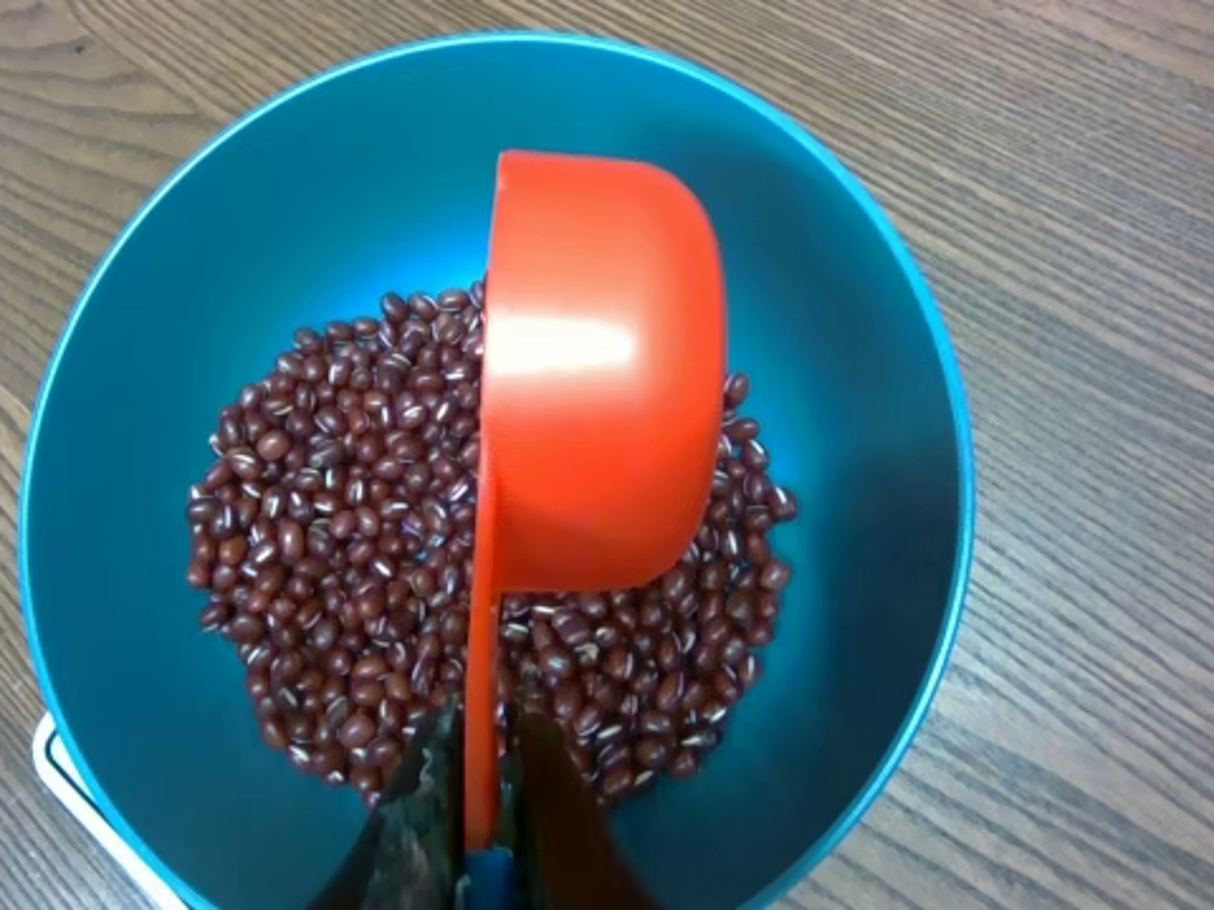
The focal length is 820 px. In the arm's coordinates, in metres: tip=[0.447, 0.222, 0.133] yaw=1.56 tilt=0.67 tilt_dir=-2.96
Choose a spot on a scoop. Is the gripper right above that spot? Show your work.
Scoop: at (605, 307)
Spot straight below the gripper: (566, 700)
Offset right in the image ≈ 0.012 m
Offset up in the image ≈ 0.049 m
Image right, in the arm's axes = (cos(yaw), sin(yaw)) = (cos(1.56), sin(1.56)) = (0.011, 1.000)
Image up, in the arm's axes = (-sin(yaw), cos(yaw)) = (-1.000, 0.011)
Move = offset right · image right + offset up · image up = 0.012 · (0.011, 1.000) + 0.049 · (-1.000, 0.011) = (-0.049, 0.013) m
Goal = tip + move = (0.447, 0.222) + (-0.049, 0.013) = (0.398, 0.235) m
Length of the move = √((-0.049)² + 0.013²) = 0.051 m
Lined up (within 0.02 m)? 0.051 ≥ 0.02, so no
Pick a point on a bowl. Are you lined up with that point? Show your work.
Bowl: at (324, 211)
Spot straight below the gripper: (566, 700)
Offset right in the image ≈ -0.053 m
Offset up in the image ≈ 0.108 m
Image right, in the arm's axes = (cos(yaw), sin(yaw)) = (cos(1.56), sin(1.56)) = (0.011, 1.000)
Image up, in the arm's axes = (-sin(yaw), cos(yaw)) = (-1.000, 0.011)
Move = offset right · image right + offset up · image up = -0.053 · (0.011, 1.000) + 0.108 · (-1.000, 0.011) = (-0.109, -0.052) m
Goal = tip + move = (0.447, 0.222) + (-0.109, -0.052) = (0.338, 0.170) m
Length of the move = √((-0.109)² + (-0.052)²) = 0.121 m
Lined up (within 0.02 m)? 0.121 ≥ 0.02, so no
